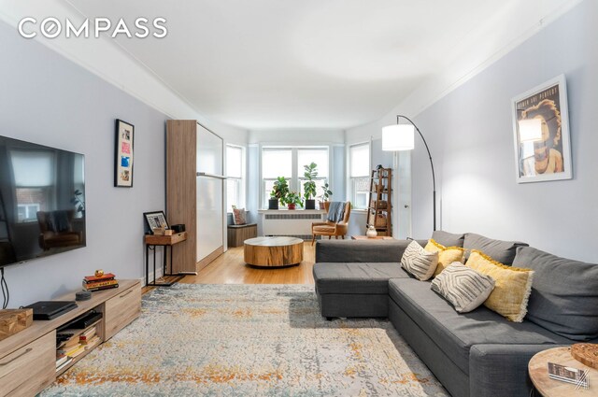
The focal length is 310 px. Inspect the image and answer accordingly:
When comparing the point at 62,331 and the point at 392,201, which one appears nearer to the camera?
the point at 62,331

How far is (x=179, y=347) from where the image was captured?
236 centimetres

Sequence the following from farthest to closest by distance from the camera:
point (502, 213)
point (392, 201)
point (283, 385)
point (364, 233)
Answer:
1. point (364, 233)
2. point (392, 201)
3. point (502, 213)
4. point (283, 385)

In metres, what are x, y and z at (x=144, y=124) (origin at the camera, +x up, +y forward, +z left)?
(0.93, 3.96, 1.95)

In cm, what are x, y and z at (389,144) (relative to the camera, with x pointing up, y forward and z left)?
(63, 366, -105)

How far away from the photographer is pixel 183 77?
4.11 metres

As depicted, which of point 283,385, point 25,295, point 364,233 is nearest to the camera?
point 283,385

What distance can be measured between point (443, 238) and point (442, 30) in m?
1.99

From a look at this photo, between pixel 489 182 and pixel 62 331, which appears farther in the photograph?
pixel 489 182

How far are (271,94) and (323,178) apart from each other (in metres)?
3.09

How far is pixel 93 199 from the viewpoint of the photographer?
299cm

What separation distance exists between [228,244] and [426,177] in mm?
4283

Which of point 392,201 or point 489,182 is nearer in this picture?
point 489,182

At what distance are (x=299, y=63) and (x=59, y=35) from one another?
228 centimetres

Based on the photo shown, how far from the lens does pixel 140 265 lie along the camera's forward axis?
3.90m

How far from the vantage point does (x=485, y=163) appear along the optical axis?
2.89m

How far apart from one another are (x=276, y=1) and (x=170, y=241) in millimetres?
2944

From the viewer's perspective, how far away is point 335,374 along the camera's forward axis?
199 cm

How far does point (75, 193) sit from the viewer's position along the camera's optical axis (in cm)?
254

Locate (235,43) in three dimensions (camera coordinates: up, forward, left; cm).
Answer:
(159, 322, 65)

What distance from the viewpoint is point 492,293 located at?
1.92 meters

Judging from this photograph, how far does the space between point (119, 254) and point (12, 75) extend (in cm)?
194

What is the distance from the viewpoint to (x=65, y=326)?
2.14 meters
